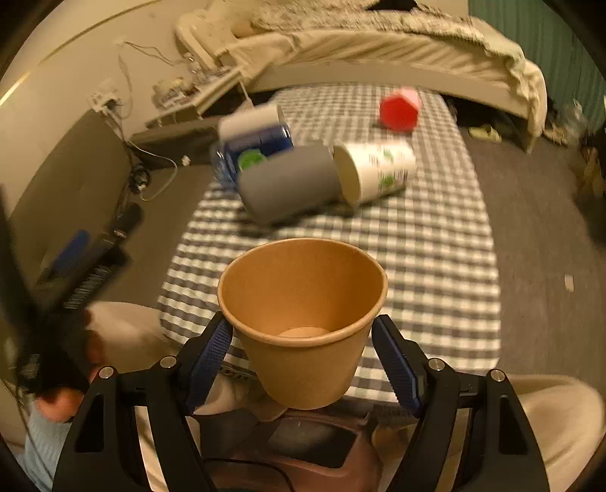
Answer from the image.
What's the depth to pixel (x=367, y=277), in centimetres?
It's roughly 12.5 cm from the lens.
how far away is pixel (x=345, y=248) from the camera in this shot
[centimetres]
Maybe 13.5 cm.
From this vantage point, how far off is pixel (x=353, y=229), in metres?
Roughly 0.250 m from the viewpoint.
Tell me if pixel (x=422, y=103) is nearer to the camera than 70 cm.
yes
